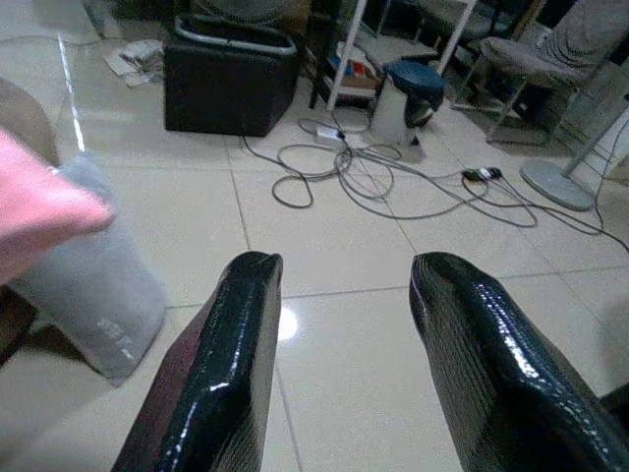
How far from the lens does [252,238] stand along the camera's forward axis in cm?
113.6

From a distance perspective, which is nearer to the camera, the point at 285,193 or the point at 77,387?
the point at 77,387

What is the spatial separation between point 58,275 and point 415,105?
1.36 meters

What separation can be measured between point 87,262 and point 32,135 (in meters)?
0.27

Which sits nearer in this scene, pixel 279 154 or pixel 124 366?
pixel 124 366

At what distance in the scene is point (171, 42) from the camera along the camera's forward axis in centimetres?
123.7

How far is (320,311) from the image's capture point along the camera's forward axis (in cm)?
101.7

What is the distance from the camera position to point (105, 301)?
2.320 feet

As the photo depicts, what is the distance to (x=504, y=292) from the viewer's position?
0.07 meters

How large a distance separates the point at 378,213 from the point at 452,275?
1294 millimetres

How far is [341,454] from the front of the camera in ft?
2.63

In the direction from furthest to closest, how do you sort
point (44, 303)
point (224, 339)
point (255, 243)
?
point (255, 243), point (44, 303), point (224, 339)

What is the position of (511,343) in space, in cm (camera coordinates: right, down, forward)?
(3.1, 1.8, 6.3)

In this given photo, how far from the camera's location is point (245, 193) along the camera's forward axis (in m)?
1.27

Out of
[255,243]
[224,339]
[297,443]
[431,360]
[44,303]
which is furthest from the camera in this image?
[255,243]

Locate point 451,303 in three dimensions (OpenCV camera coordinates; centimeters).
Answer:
(2.6, 1.3, 7.5)

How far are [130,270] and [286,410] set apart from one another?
0.42 m

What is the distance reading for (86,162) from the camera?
70.8 cm

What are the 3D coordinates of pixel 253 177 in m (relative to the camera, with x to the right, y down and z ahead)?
(-0.204, -0.183, 1.333)

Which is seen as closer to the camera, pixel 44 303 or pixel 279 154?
pixel 44 303

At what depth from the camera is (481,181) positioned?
1681 millimetres

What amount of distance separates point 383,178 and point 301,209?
0.41 meters

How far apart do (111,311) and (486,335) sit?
0.78 m
